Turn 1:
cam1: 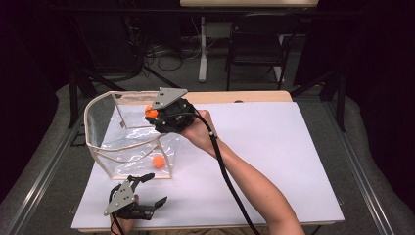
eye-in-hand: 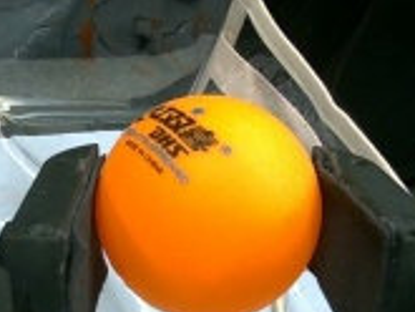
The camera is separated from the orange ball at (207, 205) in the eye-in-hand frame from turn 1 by 2.8 in.
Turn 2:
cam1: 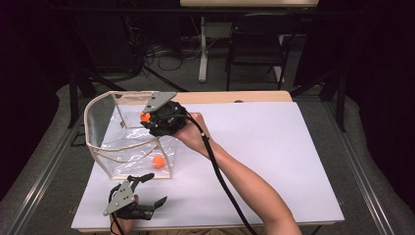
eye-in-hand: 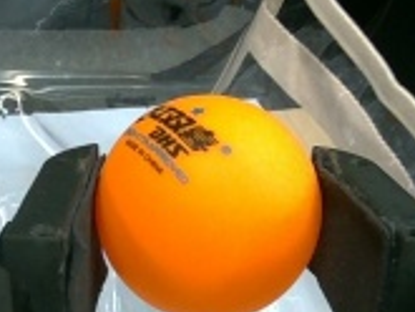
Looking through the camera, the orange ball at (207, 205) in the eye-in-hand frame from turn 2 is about 2.8 in away.
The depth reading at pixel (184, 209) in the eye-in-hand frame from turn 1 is 2.8 in.
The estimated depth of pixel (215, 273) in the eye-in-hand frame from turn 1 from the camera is 2.9 in.
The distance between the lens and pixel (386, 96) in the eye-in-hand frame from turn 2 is 9.2 in.
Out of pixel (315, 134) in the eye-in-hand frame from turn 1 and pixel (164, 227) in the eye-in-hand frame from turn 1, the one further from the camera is pixel (315, 134) in the eye-in-hand frame from turn 1.
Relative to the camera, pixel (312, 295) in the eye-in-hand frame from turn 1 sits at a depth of 17.8 in.
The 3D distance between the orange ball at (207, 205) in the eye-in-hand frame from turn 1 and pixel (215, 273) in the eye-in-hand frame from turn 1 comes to 0.4 in.
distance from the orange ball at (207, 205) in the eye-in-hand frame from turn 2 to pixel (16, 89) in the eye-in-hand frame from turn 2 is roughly 12.2 in
